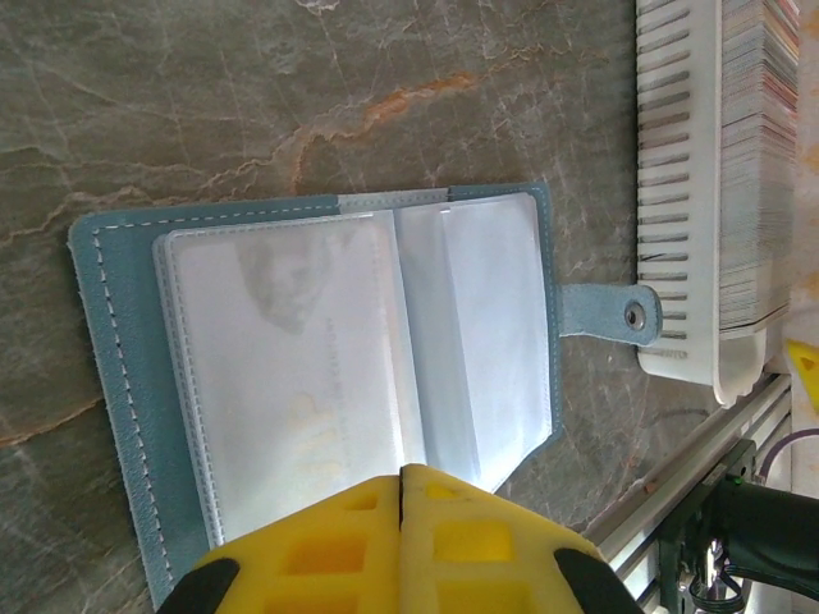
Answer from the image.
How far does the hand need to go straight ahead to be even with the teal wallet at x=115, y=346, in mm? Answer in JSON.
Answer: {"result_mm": 10}
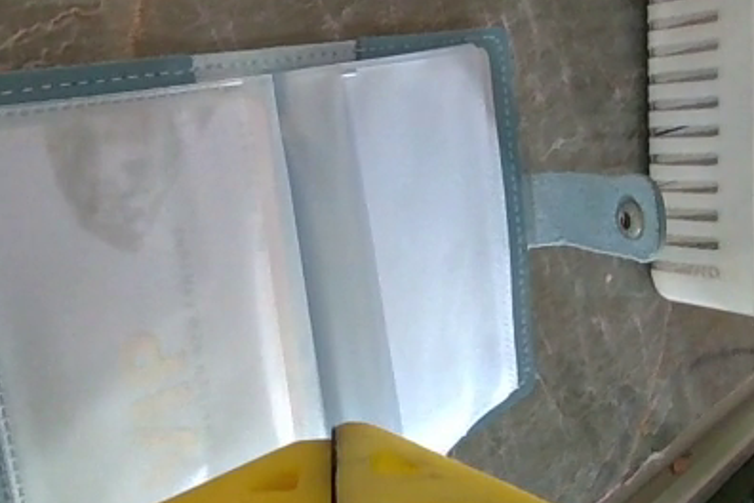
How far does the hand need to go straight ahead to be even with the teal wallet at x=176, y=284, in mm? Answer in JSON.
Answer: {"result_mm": 38}
